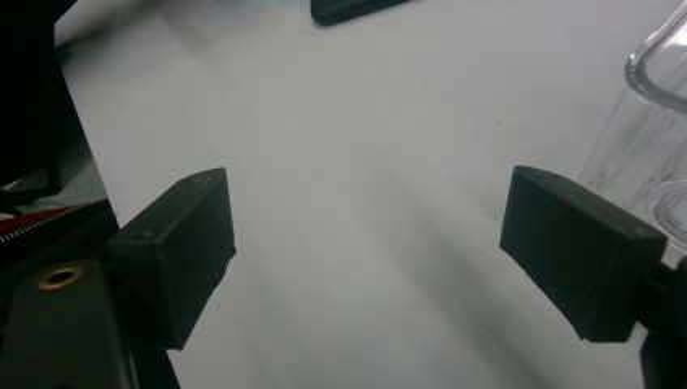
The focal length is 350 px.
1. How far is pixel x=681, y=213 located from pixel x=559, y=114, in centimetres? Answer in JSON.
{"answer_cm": 5.8}
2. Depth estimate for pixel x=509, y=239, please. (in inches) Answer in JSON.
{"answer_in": 3.9}
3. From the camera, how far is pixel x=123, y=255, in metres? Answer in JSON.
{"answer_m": 0.065}
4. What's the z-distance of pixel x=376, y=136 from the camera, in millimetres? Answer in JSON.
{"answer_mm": 183}
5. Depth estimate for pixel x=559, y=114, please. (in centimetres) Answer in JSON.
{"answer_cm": 15.7}
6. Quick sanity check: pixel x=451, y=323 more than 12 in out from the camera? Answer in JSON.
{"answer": false}
